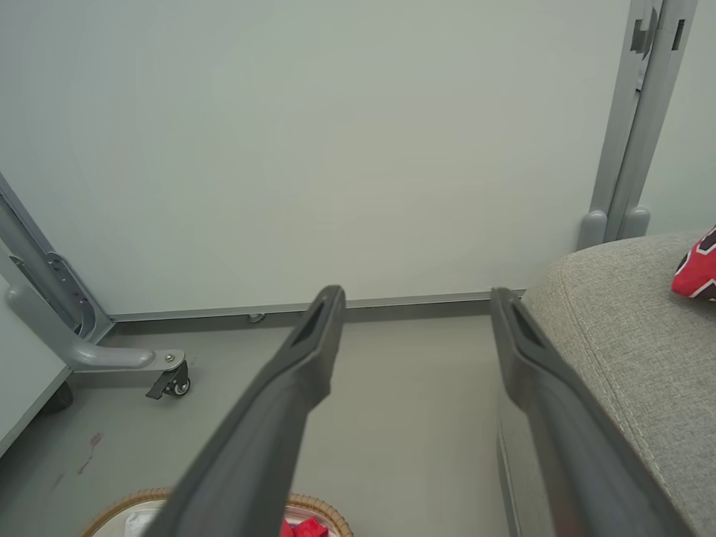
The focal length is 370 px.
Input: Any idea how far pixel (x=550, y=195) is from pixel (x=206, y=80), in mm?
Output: Between pixel (x=550, y=195) and pixel (x=206, y=80), the distance is 530 mm.
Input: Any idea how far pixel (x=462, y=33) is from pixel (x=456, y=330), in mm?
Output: Between pixel (x=462, y=33) and pixel (x=456, y=330), the distance is 502 mm.
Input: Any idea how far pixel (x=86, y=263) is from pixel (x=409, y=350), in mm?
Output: Between pixel (x=86, y=263) and pixel (x=409, y=350), the distance is 630 mm.
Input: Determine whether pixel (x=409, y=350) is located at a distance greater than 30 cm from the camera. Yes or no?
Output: yes
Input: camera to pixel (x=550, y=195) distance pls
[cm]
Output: The distance between the lens and pixel (x=550, y=195) is 54.8 cm.
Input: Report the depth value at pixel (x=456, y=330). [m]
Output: The z-distance from the camera to pixel (x=456, y=330) is 0.706 m.
